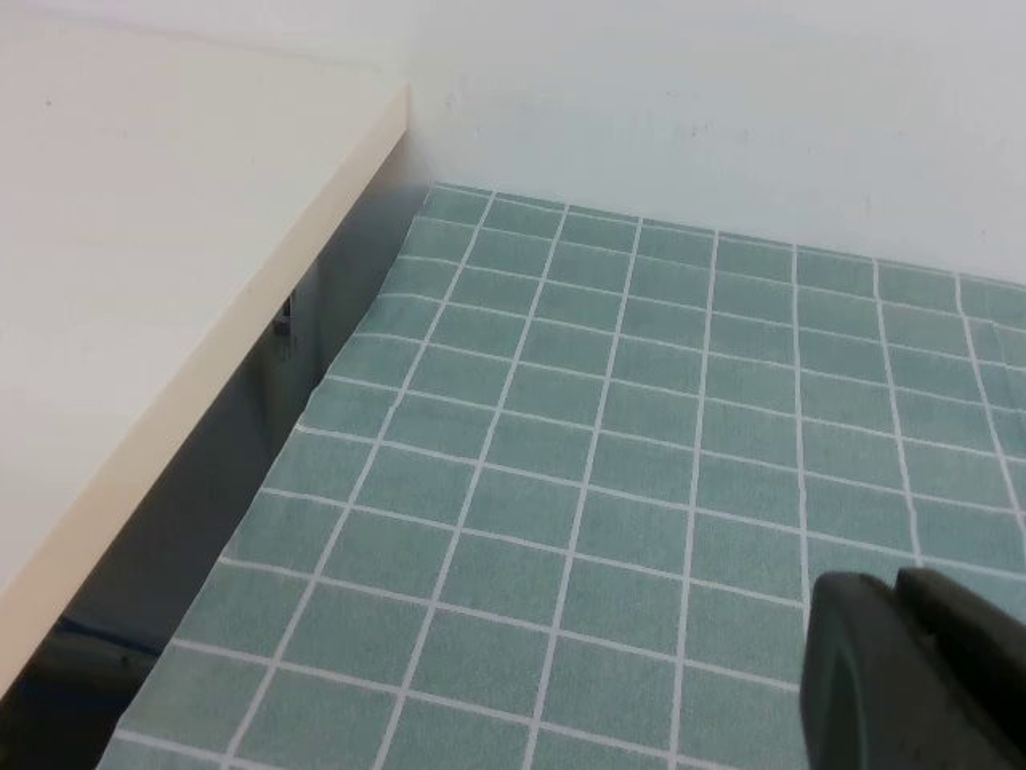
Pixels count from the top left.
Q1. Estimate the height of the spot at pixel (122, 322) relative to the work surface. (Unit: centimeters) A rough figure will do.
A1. 6 centimeters.

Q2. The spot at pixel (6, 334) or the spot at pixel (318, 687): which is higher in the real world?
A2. The spot at pixel (6, 334).

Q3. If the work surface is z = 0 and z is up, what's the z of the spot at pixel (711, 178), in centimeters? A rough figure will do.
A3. 3 centimeters.

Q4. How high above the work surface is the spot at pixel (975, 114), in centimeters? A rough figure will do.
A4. 10 centimeters.

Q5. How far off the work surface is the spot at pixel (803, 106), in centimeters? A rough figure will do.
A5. 9 centimeters.

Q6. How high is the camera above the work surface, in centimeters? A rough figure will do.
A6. 30 centimeters.

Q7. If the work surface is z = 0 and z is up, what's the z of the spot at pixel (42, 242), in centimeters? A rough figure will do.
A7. 6 centimeters.

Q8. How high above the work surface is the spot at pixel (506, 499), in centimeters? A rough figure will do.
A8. 0 centimeters.

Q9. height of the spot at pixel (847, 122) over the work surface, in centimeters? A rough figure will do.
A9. 8 centimeters.

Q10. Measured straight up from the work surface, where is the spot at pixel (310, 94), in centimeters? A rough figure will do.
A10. 6 centimeters.

